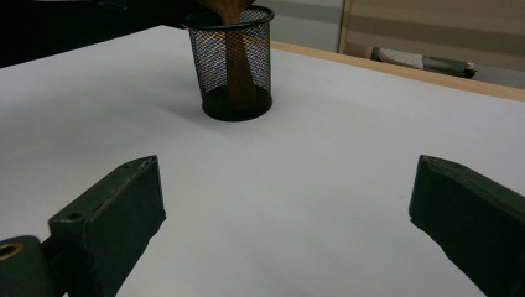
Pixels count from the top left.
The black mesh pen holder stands 97 mm high.
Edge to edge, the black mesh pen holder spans 76 mm.
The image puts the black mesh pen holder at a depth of 259 mm.
